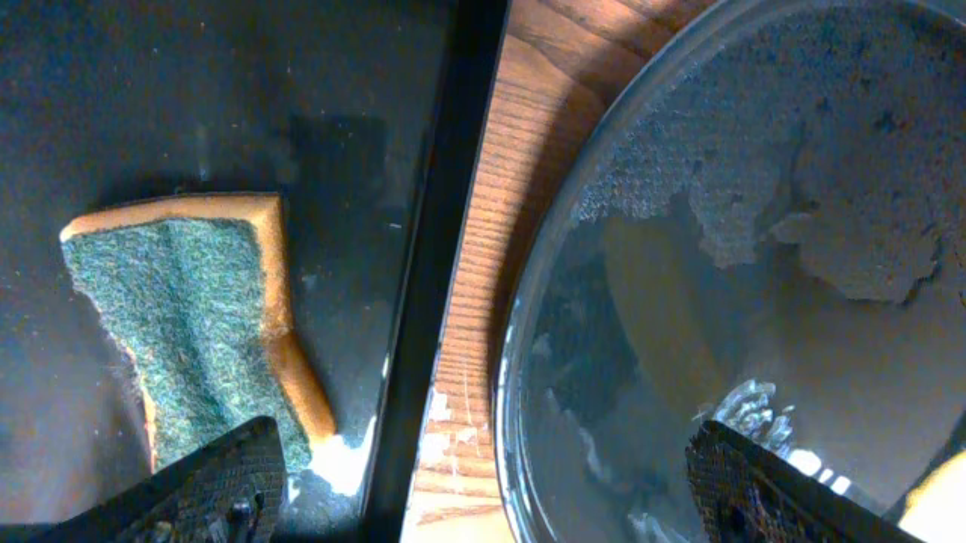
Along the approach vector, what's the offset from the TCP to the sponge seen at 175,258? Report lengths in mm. 58
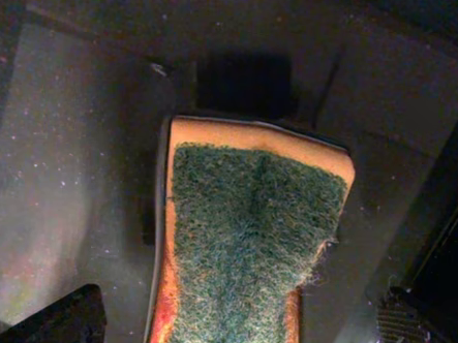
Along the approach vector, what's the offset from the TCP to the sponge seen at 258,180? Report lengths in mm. 21
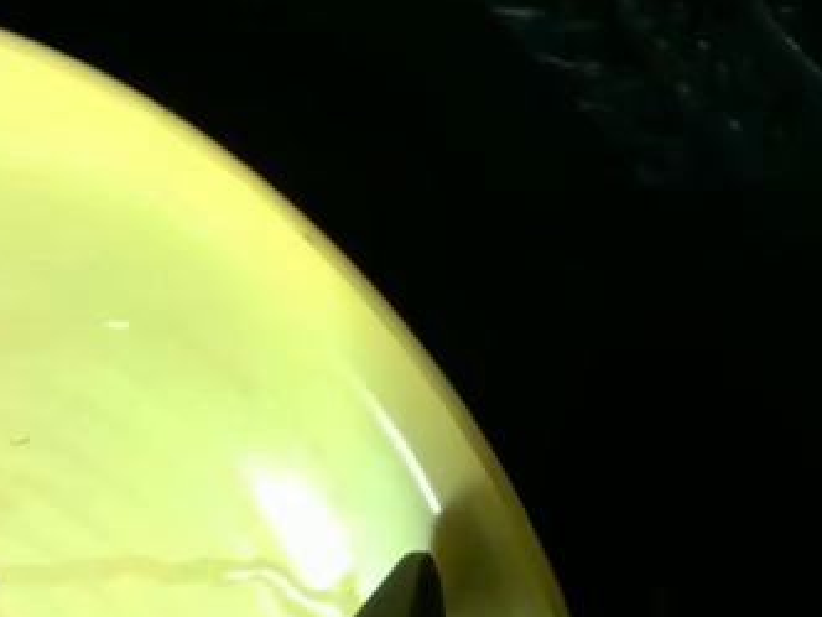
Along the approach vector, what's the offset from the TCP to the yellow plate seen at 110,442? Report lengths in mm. 17
